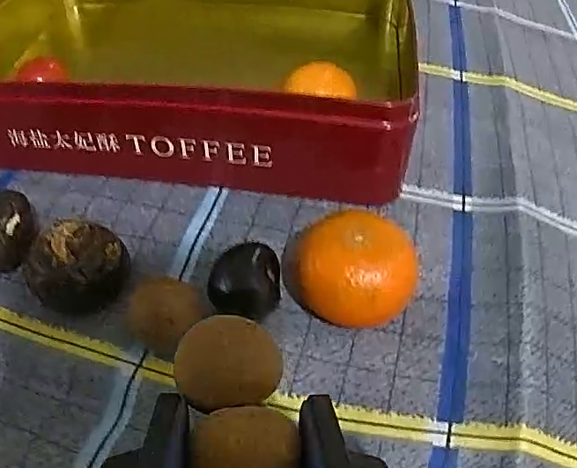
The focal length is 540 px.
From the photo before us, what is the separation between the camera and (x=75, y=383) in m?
0.17

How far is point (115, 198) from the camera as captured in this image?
225 millimetres

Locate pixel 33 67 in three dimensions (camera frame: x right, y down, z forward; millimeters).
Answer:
(-130, -89, 250)

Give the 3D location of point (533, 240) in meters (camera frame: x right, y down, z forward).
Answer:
(0.105, 0.001, 0.215)

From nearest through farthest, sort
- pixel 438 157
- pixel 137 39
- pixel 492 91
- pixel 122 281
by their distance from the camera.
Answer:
pixel 122 281 → pixel 438 157 → pixel 492 91 → pixel 137 39

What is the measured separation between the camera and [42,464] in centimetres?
14.7

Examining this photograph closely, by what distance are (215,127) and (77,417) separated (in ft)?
0.39

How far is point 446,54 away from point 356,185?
15.1 cm

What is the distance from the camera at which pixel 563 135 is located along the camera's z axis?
0.27 meters

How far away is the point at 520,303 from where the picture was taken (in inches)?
7.58

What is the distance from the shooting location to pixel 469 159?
0.25 metres

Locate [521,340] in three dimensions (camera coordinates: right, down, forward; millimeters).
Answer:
(85, 37, 181)

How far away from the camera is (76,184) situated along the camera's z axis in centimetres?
23.0

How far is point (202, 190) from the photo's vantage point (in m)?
0.23

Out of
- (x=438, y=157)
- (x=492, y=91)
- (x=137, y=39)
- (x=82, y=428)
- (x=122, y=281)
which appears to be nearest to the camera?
(x=82, y=428)

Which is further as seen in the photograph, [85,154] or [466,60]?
[466,60]

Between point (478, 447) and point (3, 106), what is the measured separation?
227 mm

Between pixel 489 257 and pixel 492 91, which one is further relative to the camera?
pixel 492 91

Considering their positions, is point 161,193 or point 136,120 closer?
point 136,120

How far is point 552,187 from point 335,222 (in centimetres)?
12.8

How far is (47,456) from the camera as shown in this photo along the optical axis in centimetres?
14.9

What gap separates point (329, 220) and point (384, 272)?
0.03 m
